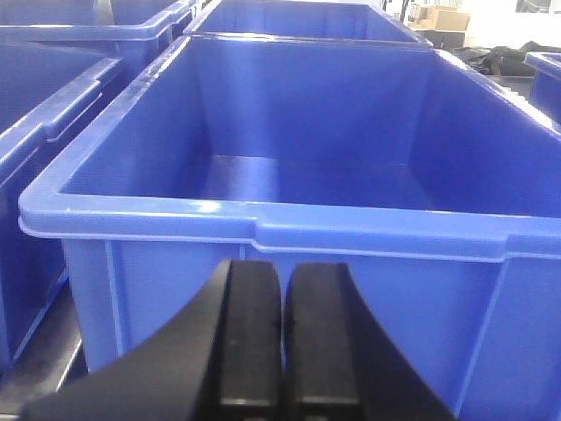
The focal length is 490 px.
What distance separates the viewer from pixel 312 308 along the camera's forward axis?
98 mm

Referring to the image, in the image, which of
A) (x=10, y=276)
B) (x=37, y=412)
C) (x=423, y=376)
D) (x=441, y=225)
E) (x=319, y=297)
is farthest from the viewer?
(x=10, y=276)

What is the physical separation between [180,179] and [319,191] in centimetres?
17.9

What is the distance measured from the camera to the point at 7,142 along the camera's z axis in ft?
0.983

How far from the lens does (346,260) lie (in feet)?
0.815

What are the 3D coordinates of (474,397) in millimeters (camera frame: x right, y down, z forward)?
(114, 110, 304)

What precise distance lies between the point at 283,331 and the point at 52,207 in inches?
6.97

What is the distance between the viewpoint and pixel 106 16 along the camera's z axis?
0.758 meters

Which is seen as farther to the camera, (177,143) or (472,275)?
(177,143)

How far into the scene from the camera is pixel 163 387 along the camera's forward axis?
0.068 meters

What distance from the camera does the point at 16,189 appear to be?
0.995ft

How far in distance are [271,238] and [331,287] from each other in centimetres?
12.6

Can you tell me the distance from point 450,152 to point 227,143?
290 millimetres

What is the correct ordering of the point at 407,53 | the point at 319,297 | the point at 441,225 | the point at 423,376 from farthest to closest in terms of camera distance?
the point at 407,53 > the point at 423,376 > the point at 441,225 > the point at 319,297

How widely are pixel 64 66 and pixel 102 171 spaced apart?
0.278m

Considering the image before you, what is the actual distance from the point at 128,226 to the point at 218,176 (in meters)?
0.404

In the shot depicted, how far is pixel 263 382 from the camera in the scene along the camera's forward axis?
0.080 m

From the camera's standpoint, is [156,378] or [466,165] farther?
[466,165]

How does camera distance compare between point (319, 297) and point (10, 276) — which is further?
point (10, 276)

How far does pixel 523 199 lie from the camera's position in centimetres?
40.7

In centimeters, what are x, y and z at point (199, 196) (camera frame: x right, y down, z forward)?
(-9.6, -1.7, 58.5)

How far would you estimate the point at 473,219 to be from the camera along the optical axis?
25.1 cm

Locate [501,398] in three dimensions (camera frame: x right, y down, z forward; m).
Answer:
(0.130, 0.111, 0.305)
